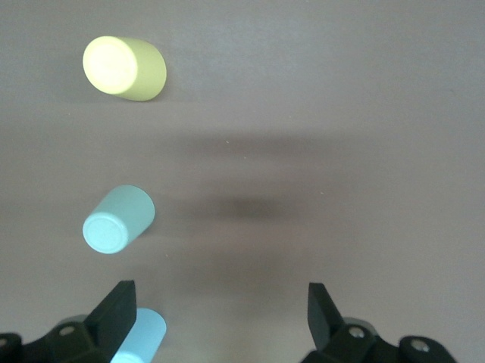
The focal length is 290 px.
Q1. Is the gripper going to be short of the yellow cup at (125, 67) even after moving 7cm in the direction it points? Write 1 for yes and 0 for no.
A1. 1

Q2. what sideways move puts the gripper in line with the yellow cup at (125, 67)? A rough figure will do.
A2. 11cm to the left

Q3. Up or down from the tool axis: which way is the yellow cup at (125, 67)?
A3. up

